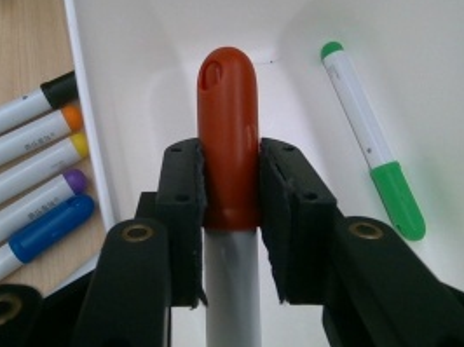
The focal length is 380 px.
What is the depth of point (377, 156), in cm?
22.7
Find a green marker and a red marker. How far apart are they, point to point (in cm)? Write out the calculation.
Green marker: pixel (372, 138), depth ~ 23.1 cm
Red marker: pixel (227, 138), depth ~ 9.9 cm
Gap across the image ~ 9.9 cm
Depth gap = 23.1 - 9.9 = 13.2 cm
Total distance = sqrt(gap across the image**2 + depth gap**2) = sqrt(9.9**2 + 13.2**2) = 16.5 cm
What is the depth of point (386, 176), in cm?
22.2
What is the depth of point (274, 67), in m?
0.254
